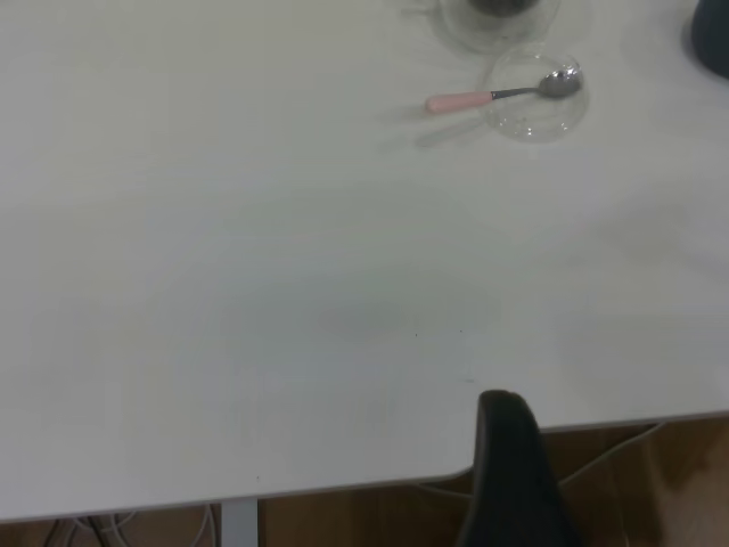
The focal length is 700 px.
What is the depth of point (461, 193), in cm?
53.7
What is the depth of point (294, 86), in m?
0.584
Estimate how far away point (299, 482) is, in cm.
44.2
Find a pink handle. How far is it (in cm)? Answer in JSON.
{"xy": [441, 103], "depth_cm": 57.2}
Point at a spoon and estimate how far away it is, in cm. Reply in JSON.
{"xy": [560, 84], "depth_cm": 58.0}
